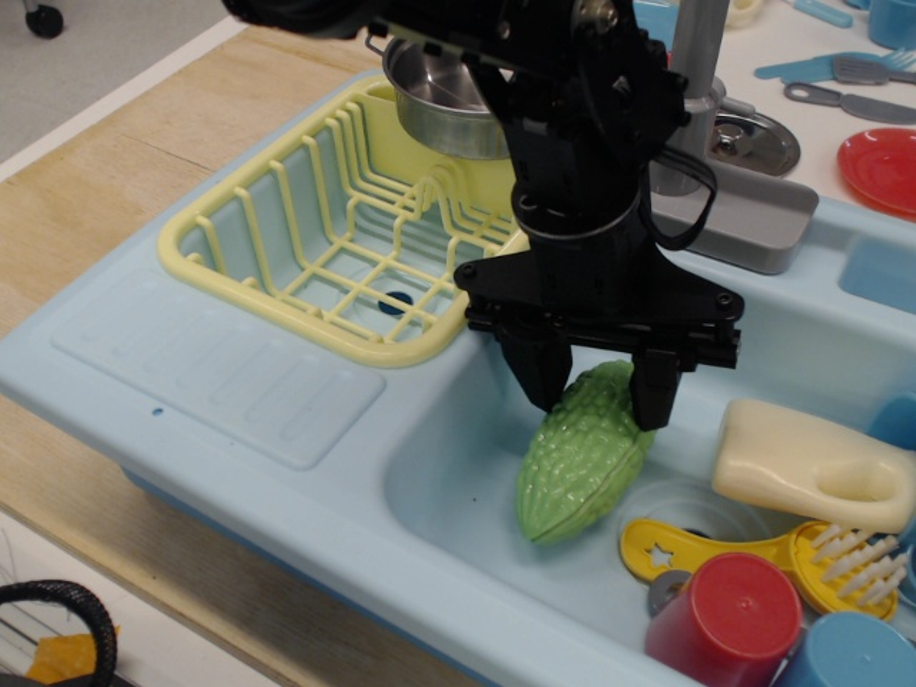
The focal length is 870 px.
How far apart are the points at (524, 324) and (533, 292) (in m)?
0.015
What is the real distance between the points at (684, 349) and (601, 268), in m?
0.044
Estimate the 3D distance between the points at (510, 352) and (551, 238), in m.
0.074
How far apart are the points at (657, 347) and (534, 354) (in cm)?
4.7
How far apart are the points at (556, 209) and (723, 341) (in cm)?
7.8
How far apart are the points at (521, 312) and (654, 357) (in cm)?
5.2
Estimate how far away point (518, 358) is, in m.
0.329
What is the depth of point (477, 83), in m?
0.251
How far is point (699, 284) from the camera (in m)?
0.295
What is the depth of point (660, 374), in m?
0.304
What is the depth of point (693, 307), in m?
0.289
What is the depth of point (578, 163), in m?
0.246
